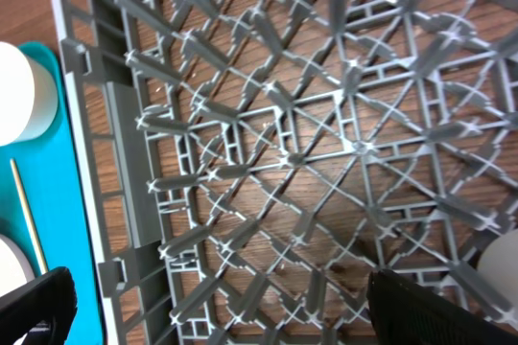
Operator: What's the lateral misalignment of the grey rack seen at (112, 63) relative to the jaws?
Robot: left by 11.1 cm
Operator: I'm the arm. In my wrist camera, how far is the grey rack seen at (112, 63) above or below where I'm pointing?
Robot: up by 4.0 cm
Operator: Is the grey rack seen at (112, 63) still farther away than 10 cm along the line the tool tip is pointing?
Robot: yes
